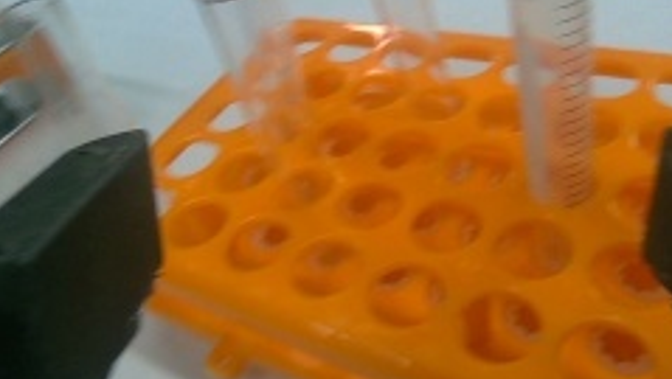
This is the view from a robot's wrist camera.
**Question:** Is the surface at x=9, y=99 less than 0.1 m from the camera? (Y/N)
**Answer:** N

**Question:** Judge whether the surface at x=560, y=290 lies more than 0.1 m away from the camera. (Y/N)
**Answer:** Y

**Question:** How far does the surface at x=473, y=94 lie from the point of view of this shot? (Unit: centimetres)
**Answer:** I'd say 18.8 cm.

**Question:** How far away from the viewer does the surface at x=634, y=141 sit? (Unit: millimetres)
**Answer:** Roughly 159 mm from the viewpoint.

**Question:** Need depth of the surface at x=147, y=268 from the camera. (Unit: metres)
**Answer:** Around 0.092 m.

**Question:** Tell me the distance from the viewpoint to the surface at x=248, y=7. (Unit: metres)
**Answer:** About 0.126 m.

